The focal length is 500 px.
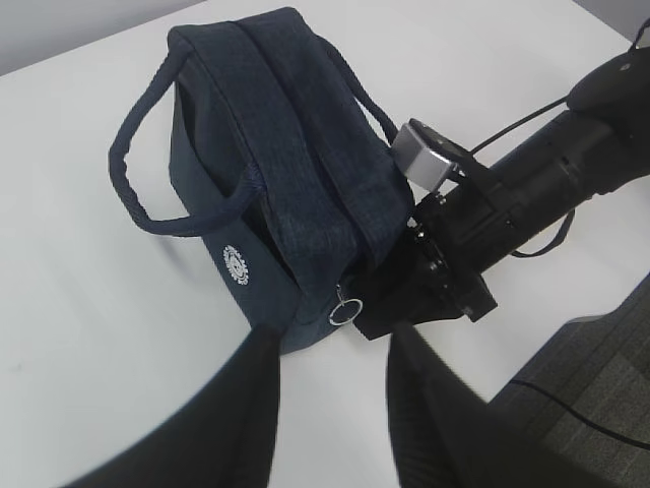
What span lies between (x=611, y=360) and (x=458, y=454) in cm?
149.9

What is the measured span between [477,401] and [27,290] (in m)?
0.447

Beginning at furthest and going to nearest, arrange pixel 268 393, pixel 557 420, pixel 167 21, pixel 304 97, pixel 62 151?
pixel 557 420 > pixel 167 21 > pixel 62 151 > pixel 304 97 > pixel 268 393

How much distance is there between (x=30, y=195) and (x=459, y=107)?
0.477 meters

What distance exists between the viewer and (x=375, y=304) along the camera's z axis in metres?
0.342

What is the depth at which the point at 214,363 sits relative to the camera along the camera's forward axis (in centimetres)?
42.4

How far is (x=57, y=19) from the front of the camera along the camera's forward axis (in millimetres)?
567

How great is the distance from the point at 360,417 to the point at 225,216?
0.228 metres

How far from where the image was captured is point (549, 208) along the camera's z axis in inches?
12.41

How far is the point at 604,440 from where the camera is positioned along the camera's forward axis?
121.7 centimetres

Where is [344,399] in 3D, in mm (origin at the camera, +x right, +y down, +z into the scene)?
(16, 145, 425)

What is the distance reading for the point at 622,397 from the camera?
1288 millimetres

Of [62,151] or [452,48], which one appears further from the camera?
[452,48]

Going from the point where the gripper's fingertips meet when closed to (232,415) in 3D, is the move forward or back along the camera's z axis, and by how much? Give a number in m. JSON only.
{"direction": "back", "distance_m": 0.040}

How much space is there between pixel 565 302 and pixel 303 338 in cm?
28.6

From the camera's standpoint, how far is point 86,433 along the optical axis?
0.386 m

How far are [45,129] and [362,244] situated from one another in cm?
39.4

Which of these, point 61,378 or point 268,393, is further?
point 61,378

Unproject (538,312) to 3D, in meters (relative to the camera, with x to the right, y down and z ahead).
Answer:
(0.208, 0.083, 0.492)

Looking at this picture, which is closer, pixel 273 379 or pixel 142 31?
pixel 273 379

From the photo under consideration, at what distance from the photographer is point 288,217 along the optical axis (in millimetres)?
279

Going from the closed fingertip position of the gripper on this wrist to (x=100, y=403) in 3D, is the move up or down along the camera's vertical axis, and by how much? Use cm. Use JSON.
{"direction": "down", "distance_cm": 10.7}

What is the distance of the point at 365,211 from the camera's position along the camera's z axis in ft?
0.959

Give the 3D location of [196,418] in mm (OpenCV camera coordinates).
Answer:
(-20, 30, 79)

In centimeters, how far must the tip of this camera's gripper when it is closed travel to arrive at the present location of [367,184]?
18.9

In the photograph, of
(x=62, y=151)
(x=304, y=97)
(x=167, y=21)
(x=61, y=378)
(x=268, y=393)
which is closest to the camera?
(x=268, y=393)

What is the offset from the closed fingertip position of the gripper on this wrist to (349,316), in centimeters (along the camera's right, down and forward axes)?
(1.5, 3.1, 23.3)
